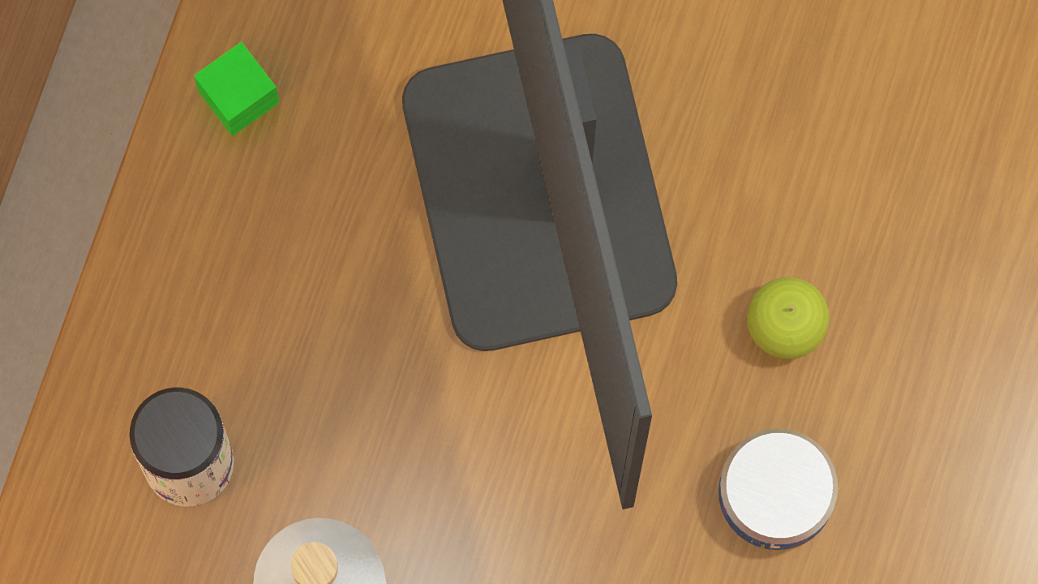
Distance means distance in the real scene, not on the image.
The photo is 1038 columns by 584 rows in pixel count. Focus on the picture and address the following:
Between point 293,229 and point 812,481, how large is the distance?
42.7cm

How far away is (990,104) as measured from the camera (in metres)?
2.939

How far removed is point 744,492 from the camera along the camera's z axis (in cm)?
283.7

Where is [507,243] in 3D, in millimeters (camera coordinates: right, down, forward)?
(-9, -36, 2903)

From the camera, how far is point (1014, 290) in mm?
2908

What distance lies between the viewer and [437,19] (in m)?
2.951

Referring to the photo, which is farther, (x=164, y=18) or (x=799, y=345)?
(x=164, y=18)

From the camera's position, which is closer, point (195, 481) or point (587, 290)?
point (587, 290)

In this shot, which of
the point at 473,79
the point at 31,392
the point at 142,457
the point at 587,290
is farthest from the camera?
the point at 31,392

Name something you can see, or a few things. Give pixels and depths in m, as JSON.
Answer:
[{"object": "cube", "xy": [237, 88], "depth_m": 2.893}]

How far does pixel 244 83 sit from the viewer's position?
289.4 centimetres

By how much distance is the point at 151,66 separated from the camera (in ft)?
12.584

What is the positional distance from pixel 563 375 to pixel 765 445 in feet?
0.529

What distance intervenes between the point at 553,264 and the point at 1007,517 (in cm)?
38.1

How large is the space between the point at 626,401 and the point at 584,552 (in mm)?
420

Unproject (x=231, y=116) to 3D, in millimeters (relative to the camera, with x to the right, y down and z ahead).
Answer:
(-211, -129, 2889)

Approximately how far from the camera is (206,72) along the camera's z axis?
9.501 ft

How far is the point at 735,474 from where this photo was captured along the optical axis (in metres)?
2.840
